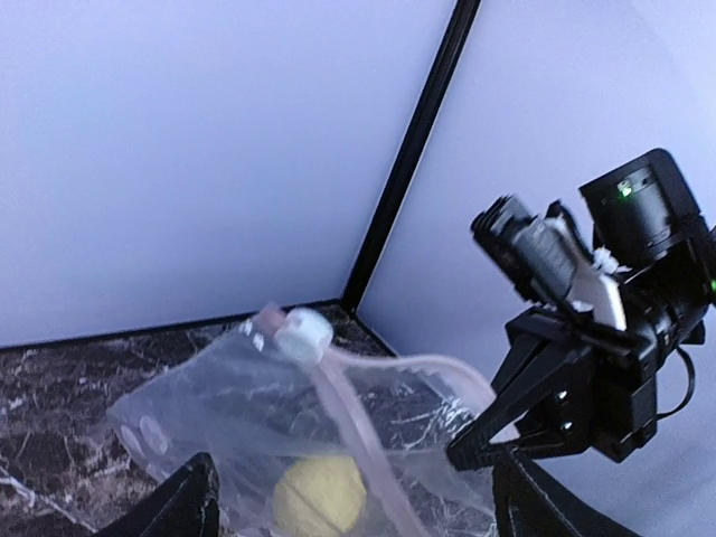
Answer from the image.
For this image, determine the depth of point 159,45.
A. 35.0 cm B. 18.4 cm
A

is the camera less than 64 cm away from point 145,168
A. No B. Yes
B

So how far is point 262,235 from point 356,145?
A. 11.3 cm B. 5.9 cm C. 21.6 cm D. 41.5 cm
C

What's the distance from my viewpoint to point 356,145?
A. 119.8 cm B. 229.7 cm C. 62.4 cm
C

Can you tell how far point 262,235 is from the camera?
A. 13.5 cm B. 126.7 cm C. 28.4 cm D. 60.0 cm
D

